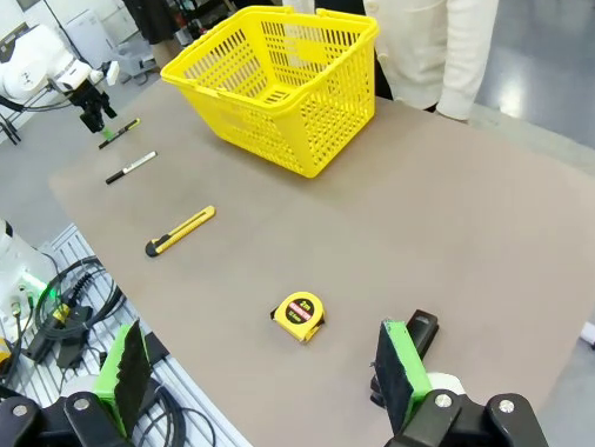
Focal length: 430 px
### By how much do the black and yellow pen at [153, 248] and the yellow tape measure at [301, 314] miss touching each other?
242 millimeters

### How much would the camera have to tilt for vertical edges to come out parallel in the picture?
49 deg

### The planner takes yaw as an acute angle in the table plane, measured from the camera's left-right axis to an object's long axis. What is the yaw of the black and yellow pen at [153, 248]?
34 deg

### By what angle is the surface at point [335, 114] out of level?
82 deg

